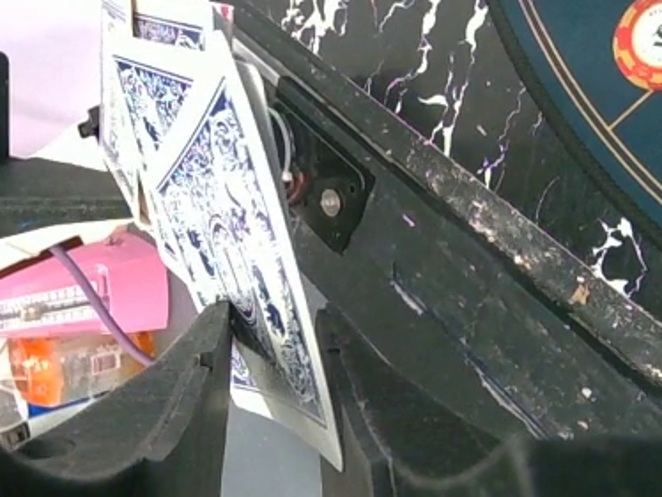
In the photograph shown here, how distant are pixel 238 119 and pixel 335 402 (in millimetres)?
49

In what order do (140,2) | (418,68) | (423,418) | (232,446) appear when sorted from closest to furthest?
(423,418)
(140,2)
(418,68)
(232,446)

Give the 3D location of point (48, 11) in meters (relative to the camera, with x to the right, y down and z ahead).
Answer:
(-0.290, -0.243, 0.684)

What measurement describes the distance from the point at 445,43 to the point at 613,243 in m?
0.148

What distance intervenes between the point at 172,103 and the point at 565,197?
10.56 inches

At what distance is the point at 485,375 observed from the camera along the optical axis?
1.405 ft

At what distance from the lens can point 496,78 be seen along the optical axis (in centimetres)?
38.2

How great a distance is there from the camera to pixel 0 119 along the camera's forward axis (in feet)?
0.768

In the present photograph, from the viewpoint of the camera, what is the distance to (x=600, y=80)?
1.092ft

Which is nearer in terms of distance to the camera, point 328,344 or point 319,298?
point 328,344

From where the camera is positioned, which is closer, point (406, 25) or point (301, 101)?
point (406, 25)

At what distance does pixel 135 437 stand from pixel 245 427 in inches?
24.88

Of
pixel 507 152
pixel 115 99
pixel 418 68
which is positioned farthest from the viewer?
pixel 418 68

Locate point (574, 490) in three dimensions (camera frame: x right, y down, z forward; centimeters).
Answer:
(1.1, 1.1, 3.3)

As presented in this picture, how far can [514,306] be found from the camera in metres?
0.408

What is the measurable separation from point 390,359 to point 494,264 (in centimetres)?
11.8

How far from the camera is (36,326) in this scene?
70.1cm

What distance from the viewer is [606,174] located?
34.0 centimetres

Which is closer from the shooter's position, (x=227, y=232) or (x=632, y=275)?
(x=227, y=232)

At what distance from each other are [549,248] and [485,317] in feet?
0.211

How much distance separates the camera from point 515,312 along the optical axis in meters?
0.409

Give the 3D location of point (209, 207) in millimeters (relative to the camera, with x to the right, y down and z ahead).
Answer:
(-25, -8, 140)

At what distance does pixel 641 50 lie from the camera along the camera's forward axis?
0.306m
